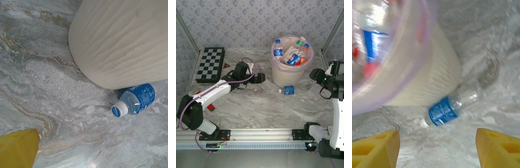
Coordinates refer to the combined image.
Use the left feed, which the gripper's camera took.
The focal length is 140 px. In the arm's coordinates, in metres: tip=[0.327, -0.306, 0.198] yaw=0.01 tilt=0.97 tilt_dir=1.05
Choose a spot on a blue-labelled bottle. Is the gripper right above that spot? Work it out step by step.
Blue-labelled bottle: at (138, 99)
Where the gripper would land: (43, 134)
Gap right in the image ≈ 0.173 m
Gap up in the image ≈ 0.070 m
Image right, in the arm's axes = (cos(yaw), sin(yaw)) = (cos(0.01), sin(0.01)) = (1.000, 0.010)
Image up, in the arm's axes = (-sin(yaw), cos(yaw)) = (-0.010, 1.000)
Move = gap right * image right + gap up * image up = 0.173 * (1.000, 0.010) + 0.070 * (-0.010, 1.000) = (0.172, 0.072) m
New position = tip + move = (0.327, -0.306) + (0.172, 0.072) = (0.499, -0.234) m
Length of the move = sqrt(0.172^2 + 0.072^2) = 0.186 m
Lined up (within 0.02 m)? 0.186 >= 0.02, so no
